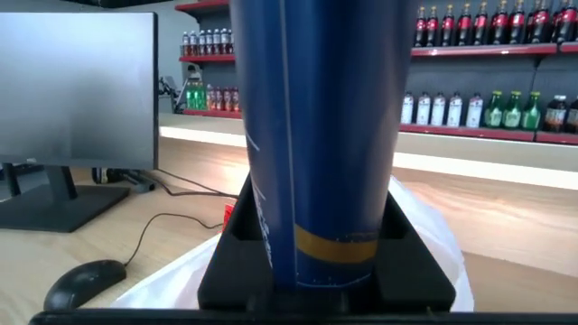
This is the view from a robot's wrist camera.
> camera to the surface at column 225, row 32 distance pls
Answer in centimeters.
186.7 centimeters.
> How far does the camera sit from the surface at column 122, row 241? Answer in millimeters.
488 millimeters.
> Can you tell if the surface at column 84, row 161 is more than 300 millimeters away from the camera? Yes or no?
Yes.
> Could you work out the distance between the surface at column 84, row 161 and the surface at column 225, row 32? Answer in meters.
1.578 meters.
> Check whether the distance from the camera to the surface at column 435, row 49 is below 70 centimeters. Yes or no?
No.
